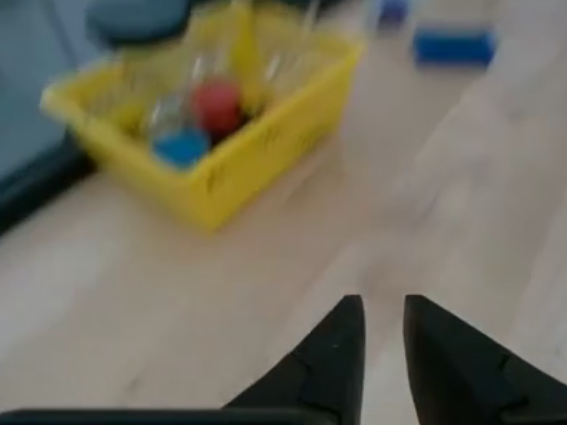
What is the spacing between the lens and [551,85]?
0.347 metres

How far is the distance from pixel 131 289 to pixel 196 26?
5.91 inches

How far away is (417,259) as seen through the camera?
242 mm

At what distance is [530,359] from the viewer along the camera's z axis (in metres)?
0.199

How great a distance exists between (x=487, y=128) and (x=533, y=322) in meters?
0.156

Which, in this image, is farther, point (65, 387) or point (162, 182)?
point (162, 182)

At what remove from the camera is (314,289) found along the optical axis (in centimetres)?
23.4

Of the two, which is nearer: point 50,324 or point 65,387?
point 65,387

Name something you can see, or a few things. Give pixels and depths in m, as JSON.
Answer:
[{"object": "yellow tray", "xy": [212, 110], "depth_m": 0.298}]

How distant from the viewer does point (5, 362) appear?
21.9 centimetres

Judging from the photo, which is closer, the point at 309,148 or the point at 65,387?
the point at 65,387

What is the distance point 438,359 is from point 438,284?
0.543 ft

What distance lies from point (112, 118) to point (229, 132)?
6.9cm

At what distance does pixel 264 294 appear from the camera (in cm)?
23.4

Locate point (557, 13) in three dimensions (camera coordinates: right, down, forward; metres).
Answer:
(0.266, -0.194, 0.426)

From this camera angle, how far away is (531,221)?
0.838 ft

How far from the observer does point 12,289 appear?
246 mm

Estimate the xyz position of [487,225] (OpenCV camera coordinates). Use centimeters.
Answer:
(11.7, 0.7, 25.5)
